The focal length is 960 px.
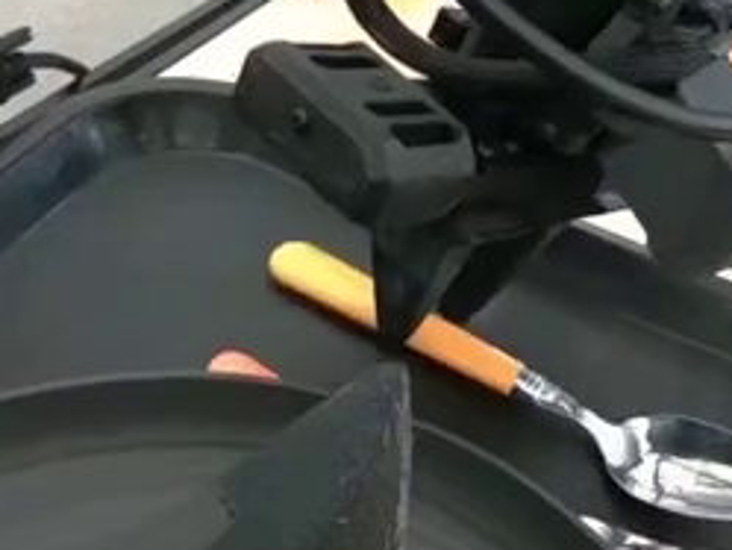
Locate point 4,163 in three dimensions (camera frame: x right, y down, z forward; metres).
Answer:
(-0.118, -0.038, 0.337)

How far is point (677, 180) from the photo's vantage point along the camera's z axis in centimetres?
23.7

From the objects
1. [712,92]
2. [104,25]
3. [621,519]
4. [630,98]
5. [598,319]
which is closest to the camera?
[630,98]

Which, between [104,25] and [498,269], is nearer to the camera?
[498,269]

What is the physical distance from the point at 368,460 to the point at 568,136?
0.187 meters

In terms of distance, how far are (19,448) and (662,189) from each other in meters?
0.179

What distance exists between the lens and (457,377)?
32.9cm

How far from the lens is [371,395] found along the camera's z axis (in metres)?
0.096

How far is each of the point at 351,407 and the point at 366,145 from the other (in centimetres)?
12.0

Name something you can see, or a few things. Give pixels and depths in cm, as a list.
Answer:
- spoon [463,354]: 32.5 cm
- tray [139,201]: 36.2 cm

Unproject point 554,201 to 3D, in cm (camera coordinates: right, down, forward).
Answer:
(5.3, -2.1, 26.4)

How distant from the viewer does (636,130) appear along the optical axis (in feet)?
0.784

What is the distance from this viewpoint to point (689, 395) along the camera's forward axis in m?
0.346

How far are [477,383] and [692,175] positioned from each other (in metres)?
0.122

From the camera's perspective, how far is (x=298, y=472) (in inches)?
3.06

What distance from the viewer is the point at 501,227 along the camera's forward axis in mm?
265

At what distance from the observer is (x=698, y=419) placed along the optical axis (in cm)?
33.4

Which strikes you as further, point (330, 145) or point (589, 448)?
point (589, 448)
